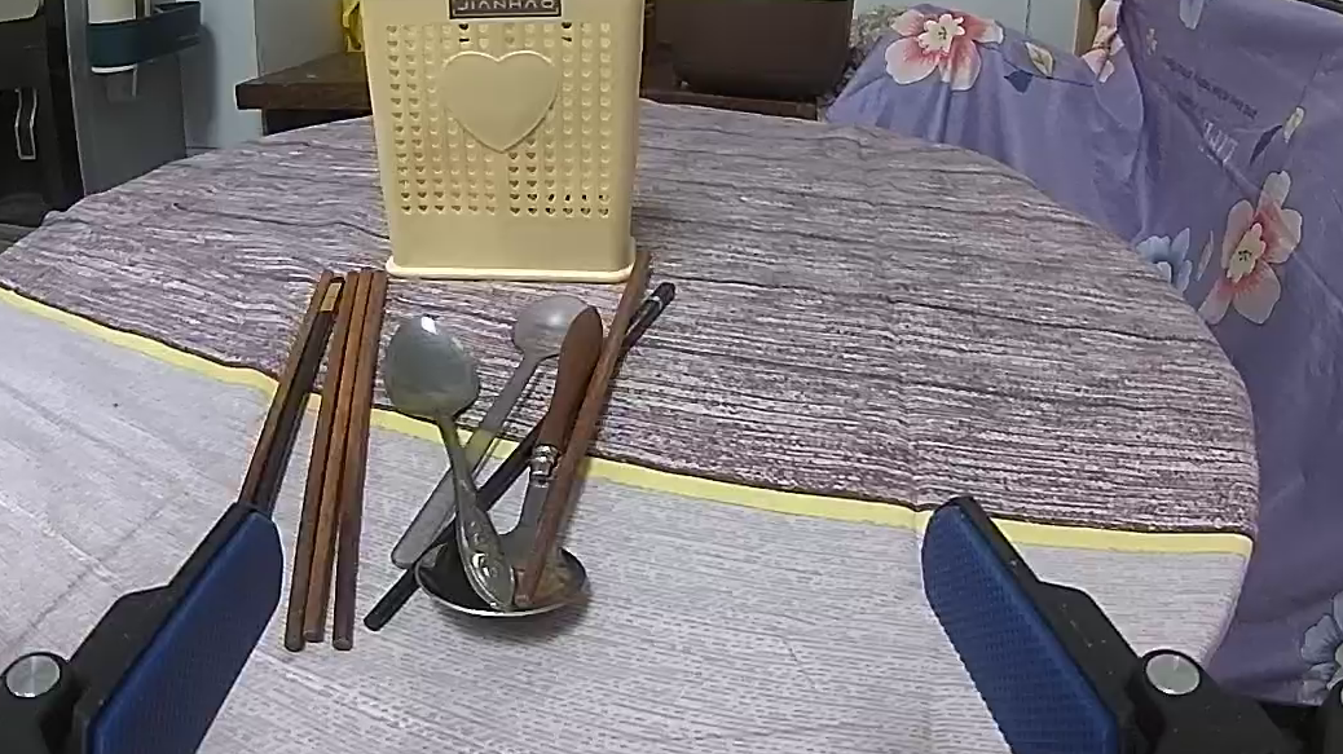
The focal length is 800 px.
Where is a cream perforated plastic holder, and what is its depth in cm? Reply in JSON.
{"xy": [503, 132], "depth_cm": 38.1}
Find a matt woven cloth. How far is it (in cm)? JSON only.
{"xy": [730, 740], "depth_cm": 16.7}
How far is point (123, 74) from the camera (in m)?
0.932
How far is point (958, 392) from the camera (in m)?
0.310
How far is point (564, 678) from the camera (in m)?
0.186
